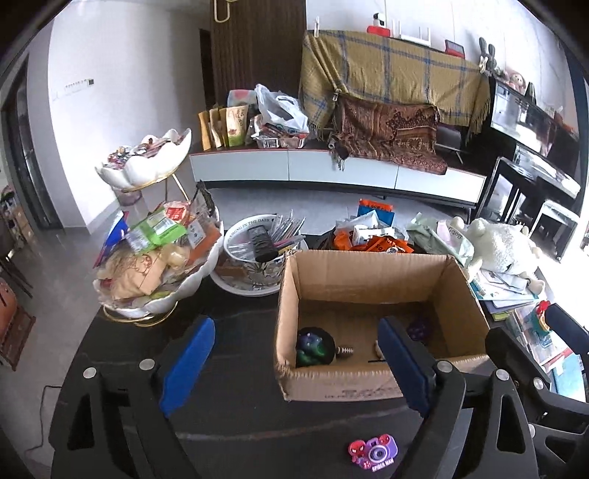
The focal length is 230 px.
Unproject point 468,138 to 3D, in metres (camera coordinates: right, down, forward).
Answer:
(1.191, -0.806, 1.061)

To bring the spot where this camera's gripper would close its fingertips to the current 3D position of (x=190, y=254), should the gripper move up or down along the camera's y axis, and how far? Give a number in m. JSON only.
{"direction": "up", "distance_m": 0.038}

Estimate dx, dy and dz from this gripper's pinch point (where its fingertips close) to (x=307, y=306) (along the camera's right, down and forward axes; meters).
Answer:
(0.018, 0.036, 0.181)

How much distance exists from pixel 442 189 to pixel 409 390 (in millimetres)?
1495

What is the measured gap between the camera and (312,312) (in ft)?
1.120

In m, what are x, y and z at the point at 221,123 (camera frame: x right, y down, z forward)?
(-0.463, -0.837, 1.202)

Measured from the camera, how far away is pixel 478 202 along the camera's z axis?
115.8 cm

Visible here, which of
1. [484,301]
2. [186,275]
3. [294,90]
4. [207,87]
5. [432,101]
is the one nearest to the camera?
[186,275]

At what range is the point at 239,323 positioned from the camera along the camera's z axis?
37.2 centimetres

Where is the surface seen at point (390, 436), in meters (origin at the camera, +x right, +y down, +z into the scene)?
(0.125, 0.236, 0.207)

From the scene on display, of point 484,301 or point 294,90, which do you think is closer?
point 484,301

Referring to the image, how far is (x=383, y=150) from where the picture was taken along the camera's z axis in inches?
45.42

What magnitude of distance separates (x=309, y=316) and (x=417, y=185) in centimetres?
124.1

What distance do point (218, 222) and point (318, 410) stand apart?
336 millimetres

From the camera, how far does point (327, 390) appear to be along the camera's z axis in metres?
0.203

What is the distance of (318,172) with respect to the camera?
1265 mm

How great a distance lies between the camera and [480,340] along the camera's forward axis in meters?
0.183

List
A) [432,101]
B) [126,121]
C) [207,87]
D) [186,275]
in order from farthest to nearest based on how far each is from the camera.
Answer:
1. [207,87]
2. [126,121]
3. [432,101]
4. [186,275]

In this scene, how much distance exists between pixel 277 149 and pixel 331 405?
4.105ft

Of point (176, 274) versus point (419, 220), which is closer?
point (176, 274)

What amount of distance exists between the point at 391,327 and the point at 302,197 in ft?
4.785

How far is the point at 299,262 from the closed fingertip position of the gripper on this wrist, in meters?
0.150

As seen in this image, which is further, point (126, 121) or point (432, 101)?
point (126, 121)

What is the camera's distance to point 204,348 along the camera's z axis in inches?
3.88

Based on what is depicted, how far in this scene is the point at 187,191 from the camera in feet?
5.628

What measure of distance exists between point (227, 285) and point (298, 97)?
1.302 metres

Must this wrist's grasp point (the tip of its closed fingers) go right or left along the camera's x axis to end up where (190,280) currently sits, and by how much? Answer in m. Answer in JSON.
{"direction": "left", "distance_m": 0.147}
